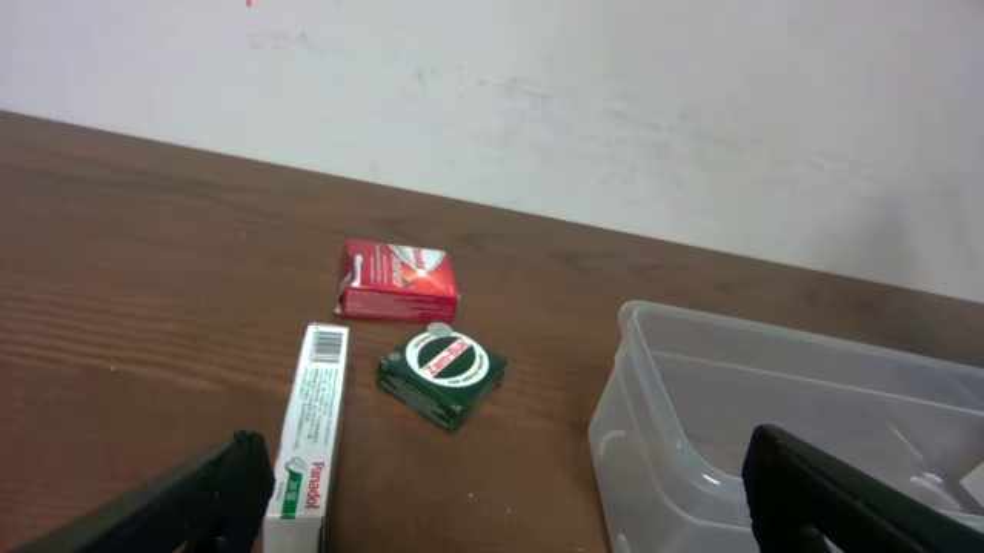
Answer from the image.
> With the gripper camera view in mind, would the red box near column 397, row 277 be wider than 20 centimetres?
no
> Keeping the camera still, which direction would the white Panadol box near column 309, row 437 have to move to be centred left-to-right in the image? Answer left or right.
right
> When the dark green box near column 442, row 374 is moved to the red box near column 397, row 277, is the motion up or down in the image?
up
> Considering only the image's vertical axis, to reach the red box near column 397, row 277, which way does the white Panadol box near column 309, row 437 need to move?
up
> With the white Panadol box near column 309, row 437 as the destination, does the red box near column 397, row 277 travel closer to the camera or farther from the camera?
closer
